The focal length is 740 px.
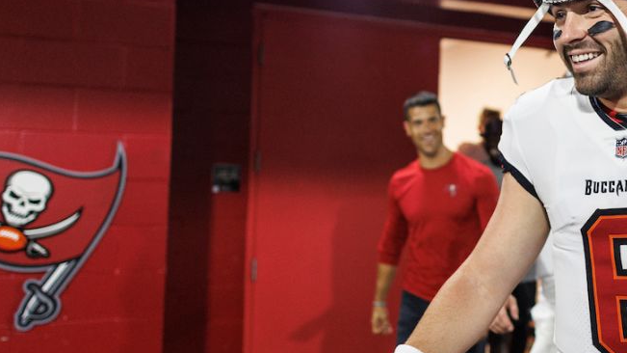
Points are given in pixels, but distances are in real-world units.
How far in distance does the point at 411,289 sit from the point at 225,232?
1.32m

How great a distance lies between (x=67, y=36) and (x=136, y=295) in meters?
1.12

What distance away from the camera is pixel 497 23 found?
447 cm

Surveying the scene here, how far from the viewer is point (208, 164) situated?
4087mm

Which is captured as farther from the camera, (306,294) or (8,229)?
(306,294)

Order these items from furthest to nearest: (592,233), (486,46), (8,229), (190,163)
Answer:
(486,46) → (190,163) → (8,229) → (592,233)

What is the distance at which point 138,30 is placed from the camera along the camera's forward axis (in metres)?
3.25

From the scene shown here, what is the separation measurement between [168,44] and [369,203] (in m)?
1.62

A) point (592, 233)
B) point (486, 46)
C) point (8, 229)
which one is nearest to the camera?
point (592, 233)

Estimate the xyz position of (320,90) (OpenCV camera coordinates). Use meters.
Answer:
(0.04, -0.50, 4.28)

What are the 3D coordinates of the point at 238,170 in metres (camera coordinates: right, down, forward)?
(-0.41, -0.04, 4.15)

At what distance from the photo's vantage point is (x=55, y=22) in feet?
10.3

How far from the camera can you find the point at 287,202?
13.9ft

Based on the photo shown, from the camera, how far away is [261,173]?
165 inches

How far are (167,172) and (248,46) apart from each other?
1102 millimetres

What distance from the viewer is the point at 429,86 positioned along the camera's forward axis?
4.47 metres

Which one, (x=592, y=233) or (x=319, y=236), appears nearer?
(x=592, y=233)

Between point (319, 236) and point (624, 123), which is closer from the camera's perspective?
point (624, 123)

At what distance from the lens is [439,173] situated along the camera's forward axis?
3.29m

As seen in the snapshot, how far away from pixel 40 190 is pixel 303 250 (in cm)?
157

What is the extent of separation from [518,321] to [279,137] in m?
1.70

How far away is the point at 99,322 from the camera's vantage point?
10.5ft

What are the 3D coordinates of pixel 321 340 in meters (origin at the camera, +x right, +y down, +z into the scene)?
(0.05, 0.94, 4.27)
